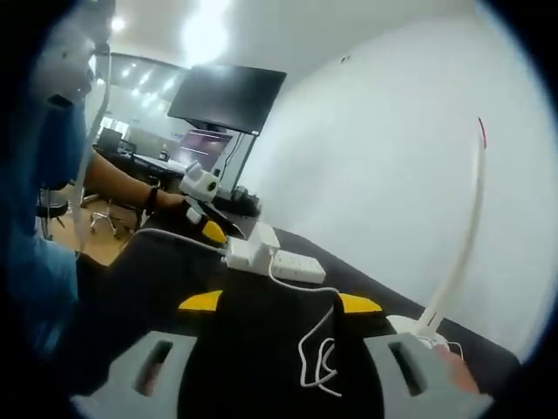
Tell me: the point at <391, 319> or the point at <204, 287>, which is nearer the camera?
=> Pretty sure it's the point at <204, 287>.
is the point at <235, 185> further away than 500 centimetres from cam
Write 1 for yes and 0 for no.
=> 0
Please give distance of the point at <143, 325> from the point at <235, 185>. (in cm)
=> It comes to 277.0 centimetres.
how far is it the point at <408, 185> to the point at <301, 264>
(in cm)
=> ~51.2 centimetres
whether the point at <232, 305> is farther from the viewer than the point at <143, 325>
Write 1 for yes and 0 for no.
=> 1
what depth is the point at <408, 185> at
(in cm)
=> It's about 55.1 centimetres away.
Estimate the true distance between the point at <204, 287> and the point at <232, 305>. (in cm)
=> About 4.1 centimetres.
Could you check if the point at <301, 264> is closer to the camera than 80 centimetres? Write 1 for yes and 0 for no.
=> 1
